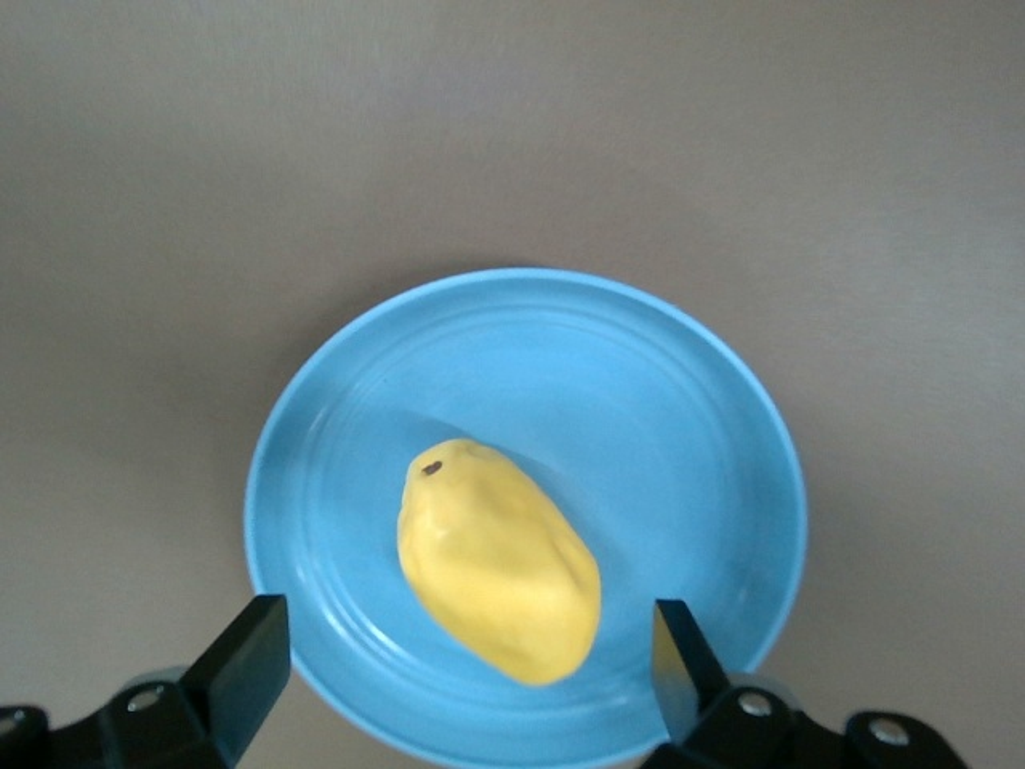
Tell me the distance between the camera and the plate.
The depth is 22.4 centimeters.
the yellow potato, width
roughly 5.0 centimeters
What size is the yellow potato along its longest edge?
Probably 8.0 centimeters.
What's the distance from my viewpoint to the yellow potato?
That's 18.2 centimeters.
